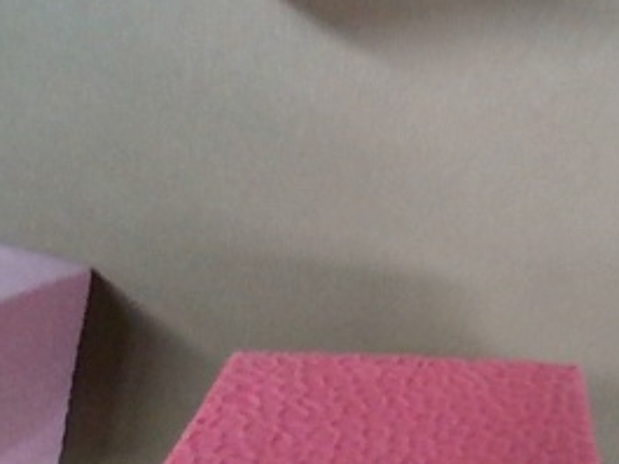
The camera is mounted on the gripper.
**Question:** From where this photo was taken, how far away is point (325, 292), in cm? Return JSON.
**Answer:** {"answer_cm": 21.9}

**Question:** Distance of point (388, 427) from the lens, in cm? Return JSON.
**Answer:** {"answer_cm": 12.8}

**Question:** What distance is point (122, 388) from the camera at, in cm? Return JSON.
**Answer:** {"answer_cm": 23.9}

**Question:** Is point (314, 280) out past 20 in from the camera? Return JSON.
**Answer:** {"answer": false}

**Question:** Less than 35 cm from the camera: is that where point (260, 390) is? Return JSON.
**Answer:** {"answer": true}

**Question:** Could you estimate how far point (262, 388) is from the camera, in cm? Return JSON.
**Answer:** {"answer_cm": 14.2}

